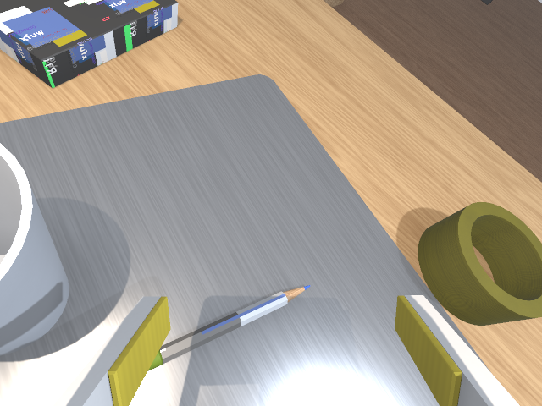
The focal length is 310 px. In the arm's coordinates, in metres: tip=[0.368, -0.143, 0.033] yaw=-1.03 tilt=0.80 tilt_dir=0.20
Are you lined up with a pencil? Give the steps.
Pencil: at (223, 326)
Spot straight below the gripper: (219, 343)
Gap right in the picture ≈ 0.000 m
Gap up in the picture ≈ 0.009 m
Picture right, in the arm's axes = (cos(yaw), sin(yaw)) = (cos(-1.03), sin(-1.03)) = (0.515, -0.857)
Picture up, in the arm's axes = (-sin(yaw), cos(yaw)) = (0.857, 0.515)
Move = gap right · picture right + gap up · picture up = 0.000 · (0.515, -0.857) + 0.009 · (0.857, 0.515) = (0.008, 0.005) m
New position = tip + move = (0.368, -0.143) + (0.008, 0.005) = (0.376, -0.138) m
Distance to move = √(0.008² + 0.005²) = 0.009 m
Lined up (within 0.02 m)? 0.009 < 0.02, so yes
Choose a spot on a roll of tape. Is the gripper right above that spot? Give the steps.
Roll of tape: at (465, 274)
Spot straight below the gripper: (219, 343)
Gap right in the picture ≈ 0.186 m
Gap up in the picture ≈ 0.053 m
Picture right, in the arm's axes = (cos(yaw), sin(yaw)) = (cos(-1.03), sin(-1.03)) = (0.515, -0.857)
Picture up, in the arm's axes = (-sin(yaw), cos(yaw)) = (0.857, 0.515)
Move = gap right · picture right + gap up · picture up = 0.186 · (0.515, -0.857) + 0.053 · (0.857, 0.515) = (0.141, -0.132) m
New position = tip + move = (0.368, -0.143) + (0.141, -0.132) = (0.509, -0.275) m
Distance to move = √(0.141² + (-0.132)²) = 0.193 m
Lined up (within 0.02 m)? 0.193 ≥ 0.02, so no
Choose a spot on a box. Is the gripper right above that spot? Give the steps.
Box: at (79, 32)
Spot straight below the gripper: (219, 343)
Gap right in the picture ≈ -0.144 m
Gap up in the picture ≈ 0.234 m
Picture right, in the arm's axes = (cos(yaw), sin(yaw)) = (cos(-1.03), sin(-1.03)) = (0.515, -0.857)
Picture up, in the arm's axes = (-sin(yaw), cos(yaw)) = (0.857, 0.515)
Move = gap right · picture right + gap up · picture up = -0.144 · (0.515, -0.857) + 0.234 · (0.857, 0.515) = (0.126, 0.244) m
New position = tip + move = (0.368, -0.143) + (0.126, 0.244) = (0.494, 0.101) m
Distance to move = √(0.126² + 0.244²) = 0.275 m
Lined up (within 0.02 m)? 0.275 ≥ 0.02, so no
